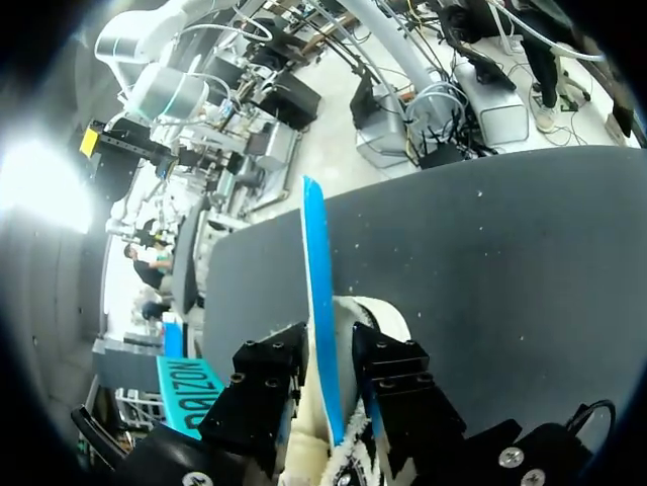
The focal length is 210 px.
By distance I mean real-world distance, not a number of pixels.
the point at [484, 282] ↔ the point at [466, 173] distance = 9.2 cm
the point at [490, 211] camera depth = 12.8 cm
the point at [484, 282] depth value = 12.3 cm
